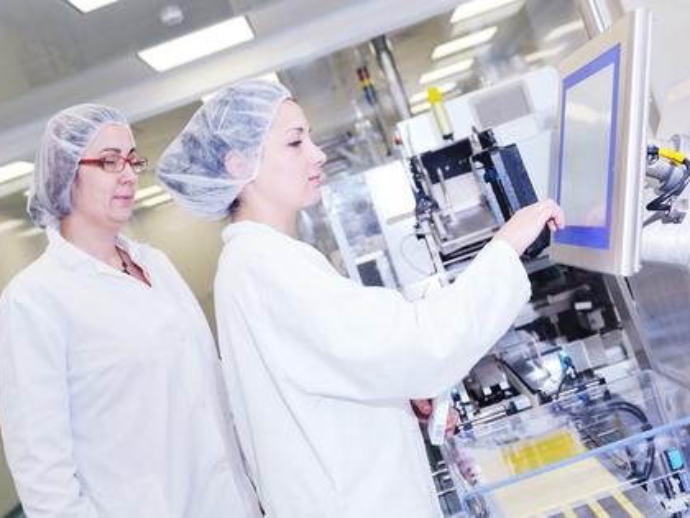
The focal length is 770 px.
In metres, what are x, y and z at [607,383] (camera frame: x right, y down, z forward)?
(0.51, 0.24, 1.46)

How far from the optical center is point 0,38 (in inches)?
117

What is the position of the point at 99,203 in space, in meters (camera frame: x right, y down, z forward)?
(-0.51, -0.12, 1.61)

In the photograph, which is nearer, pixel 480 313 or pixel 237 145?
pixel 480 313

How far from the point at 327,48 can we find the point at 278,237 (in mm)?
2744

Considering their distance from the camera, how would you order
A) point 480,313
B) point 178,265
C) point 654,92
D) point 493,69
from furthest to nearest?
point 493,69 > point 178,265 > point 654,92 > point 480,313

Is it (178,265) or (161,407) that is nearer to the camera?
(161,407)

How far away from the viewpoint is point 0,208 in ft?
16.5

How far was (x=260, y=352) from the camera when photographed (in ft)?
3.64

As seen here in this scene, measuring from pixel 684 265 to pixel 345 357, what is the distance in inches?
20.6

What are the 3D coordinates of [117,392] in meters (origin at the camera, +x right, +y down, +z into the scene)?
(-0.44, 0.26, 1.51)

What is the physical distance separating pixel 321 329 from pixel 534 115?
1.81 m

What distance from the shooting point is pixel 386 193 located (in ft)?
10.2

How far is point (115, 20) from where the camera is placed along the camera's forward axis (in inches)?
122

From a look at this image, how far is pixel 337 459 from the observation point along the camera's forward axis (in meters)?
1.12

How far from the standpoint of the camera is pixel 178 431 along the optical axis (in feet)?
5.11

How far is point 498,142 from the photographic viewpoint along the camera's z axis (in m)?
1.90

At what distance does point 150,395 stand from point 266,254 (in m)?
0.58

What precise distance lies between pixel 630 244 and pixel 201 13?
9.01 ft

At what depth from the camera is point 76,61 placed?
3.42 meters

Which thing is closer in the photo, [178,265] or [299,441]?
[299,441]

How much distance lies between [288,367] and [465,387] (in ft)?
3.97

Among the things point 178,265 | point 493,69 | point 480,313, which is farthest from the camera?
point 493,69
